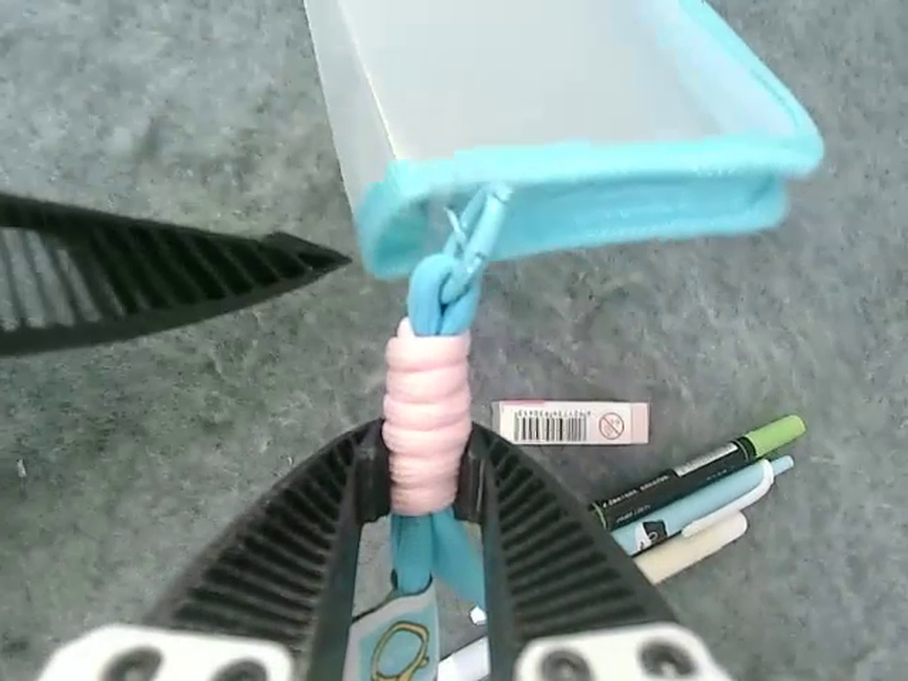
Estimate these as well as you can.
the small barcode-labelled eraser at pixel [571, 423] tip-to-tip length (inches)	2.4
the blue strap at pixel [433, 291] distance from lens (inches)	4.7
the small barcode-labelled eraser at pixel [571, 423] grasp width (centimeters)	1.6
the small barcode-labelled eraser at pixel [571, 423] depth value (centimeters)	24.3
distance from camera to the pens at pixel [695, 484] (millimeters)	253
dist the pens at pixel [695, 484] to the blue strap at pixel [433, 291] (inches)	7.0
